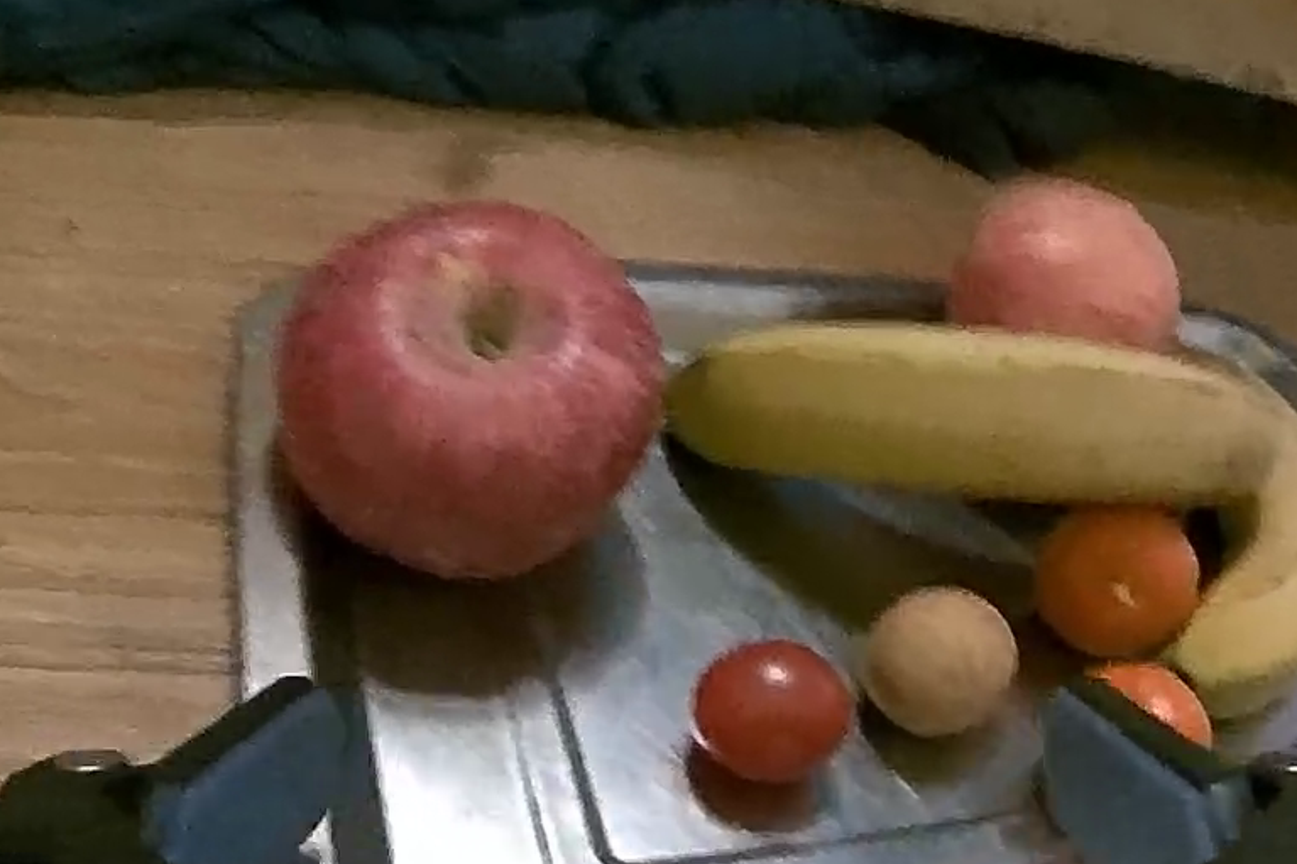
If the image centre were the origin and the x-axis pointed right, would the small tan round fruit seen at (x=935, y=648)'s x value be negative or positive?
positive
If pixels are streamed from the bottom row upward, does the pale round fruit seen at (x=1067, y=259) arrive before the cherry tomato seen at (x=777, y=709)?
no
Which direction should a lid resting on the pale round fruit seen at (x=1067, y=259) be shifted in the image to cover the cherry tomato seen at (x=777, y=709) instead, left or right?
left
